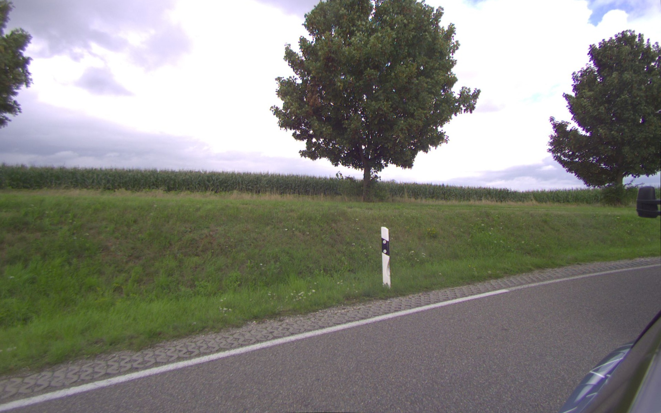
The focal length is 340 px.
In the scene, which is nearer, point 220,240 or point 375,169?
point 220,240

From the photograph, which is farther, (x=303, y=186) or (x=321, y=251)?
(x=303, y=186)

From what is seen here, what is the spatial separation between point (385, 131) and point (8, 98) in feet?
50.1

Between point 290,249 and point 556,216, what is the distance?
10.3 meters

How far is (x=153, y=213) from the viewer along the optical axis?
7083 millimetres

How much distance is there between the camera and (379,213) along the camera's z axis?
9.82m

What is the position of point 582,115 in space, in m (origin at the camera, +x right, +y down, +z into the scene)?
(16.68, -5.46, 22.22)

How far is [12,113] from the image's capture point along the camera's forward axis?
43.2 ft

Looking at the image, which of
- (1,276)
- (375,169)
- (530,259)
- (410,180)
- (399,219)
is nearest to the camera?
(1,276)

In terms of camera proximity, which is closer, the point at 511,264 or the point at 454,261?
the point at 511,264

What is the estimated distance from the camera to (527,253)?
9648 millimetres

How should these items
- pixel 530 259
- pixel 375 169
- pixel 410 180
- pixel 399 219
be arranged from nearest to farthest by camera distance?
pixel 530 259 → pixel 399 219 → pixel 375 169 → pixel 410 180

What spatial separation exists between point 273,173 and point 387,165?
42.7 ft

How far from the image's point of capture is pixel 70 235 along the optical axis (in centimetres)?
598

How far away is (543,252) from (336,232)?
6.30 metres

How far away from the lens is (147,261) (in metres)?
6.05

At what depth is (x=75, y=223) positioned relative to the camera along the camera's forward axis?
6213 millimetres

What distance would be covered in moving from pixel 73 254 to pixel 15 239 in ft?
2.96

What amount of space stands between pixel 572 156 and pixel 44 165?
37902 millimetres

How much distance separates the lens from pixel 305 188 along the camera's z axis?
2719 cm

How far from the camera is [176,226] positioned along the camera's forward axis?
6972 mm

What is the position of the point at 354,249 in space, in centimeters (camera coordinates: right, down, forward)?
(67, 105, 801)

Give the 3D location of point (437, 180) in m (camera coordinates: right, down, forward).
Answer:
(10.93, -2.06, 33.63)
